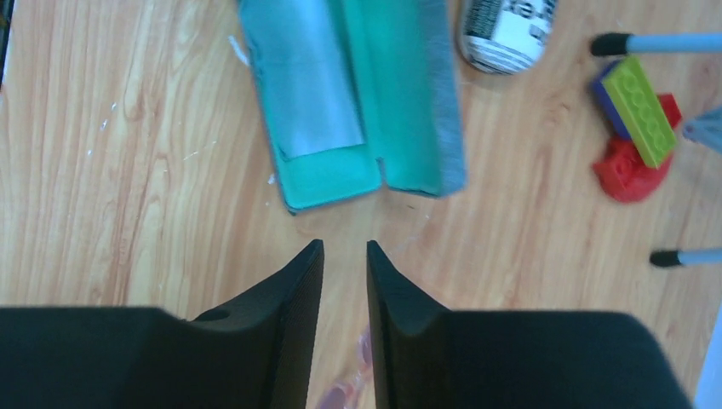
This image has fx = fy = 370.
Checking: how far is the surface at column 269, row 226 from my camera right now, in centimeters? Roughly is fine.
24 centimeters.
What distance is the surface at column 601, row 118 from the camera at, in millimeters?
About 332 millimeters from the camera.
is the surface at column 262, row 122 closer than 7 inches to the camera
No
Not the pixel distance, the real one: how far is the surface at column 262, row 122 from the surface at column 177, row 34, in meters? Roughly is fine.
Somewhere around 0.07 meters.
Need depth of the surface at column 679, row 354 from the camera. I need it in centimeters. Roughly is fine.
43 centimeters, roughly.
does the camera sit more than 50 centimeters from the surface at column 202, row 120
No
